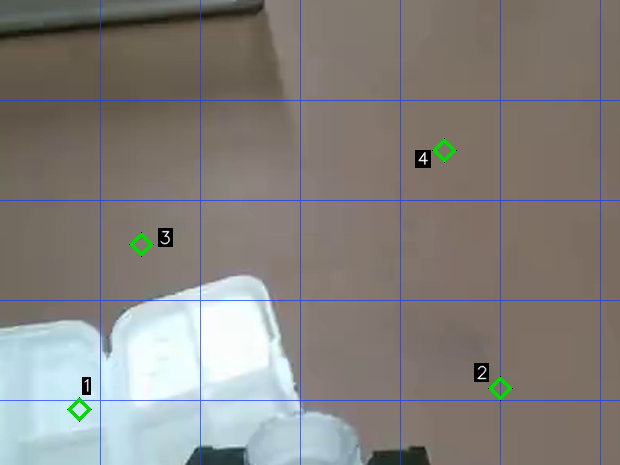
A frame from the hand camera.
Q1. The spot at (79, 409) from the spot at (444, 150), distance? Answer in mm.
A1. around 256 millimetres

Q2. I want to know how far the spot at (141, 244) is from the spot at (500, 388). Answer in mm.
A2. around 203 millimetres

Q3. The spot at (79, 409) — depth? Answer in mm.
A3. around 260 millimetres

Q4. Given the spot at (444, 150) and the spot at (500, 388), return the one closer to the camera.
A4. the spot at (500, 388)

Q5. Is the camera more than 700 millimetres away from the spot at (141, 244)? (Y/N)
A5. N

